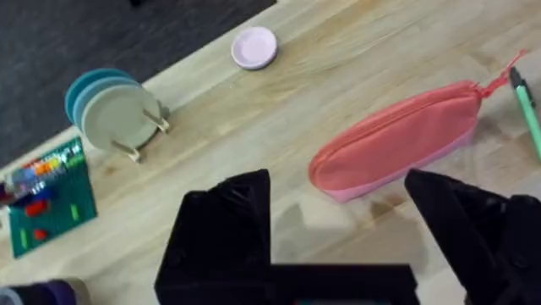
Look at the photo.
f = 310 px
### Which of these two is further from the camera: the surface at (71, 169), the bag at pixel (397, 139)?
surface at (71, 169)

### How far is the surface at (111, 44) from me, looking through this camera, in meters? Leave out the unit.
1.846

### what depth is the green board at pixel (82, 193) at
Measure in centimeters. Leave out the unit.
52.6

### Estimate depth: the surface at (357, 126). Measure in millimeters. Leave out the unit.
363

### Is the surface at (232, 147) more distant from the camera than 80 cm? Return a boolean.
False

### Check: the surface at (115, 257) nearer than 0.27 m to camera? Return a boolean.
False

